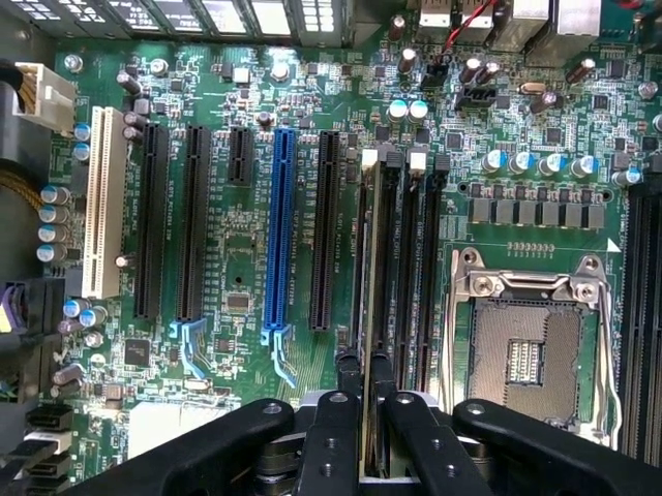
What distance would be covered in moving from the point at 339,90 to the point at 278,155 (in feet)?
0.14

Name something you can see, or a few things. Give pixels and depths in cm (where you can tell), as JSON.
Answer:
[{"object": "CPU socket", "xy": [528, 350], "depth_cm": 18.6}, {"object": "ram", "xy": [368, 310]}]

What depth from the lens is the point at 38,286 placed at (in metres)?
0.18

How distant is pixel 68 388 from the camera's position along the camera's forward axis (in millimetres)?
189

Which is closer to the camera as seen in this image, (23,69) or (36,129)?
(23,69)

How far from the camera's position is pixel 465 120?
189 mm

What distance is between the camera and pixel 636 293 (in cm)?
18.3

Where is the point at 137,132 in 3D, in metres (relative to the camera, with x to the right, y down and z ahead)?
(-0.088, -0.055, 0.184)

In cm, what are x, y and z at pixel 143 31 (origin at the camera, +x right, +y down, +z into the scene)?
(-8.7, -10.3, 18.7)

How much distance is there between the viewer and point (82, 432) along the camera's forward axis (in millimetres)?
194

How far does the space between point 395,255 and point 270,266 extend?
5.7 cm

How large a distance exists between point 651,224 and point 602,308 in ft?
0.14

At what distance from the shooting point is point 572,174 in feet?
0.61

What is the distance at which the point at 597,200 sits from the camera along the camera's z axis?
0.612 feet

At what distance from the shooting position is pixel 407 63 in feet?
0.59

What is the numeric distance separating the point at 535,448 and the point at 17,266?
21.4 cm
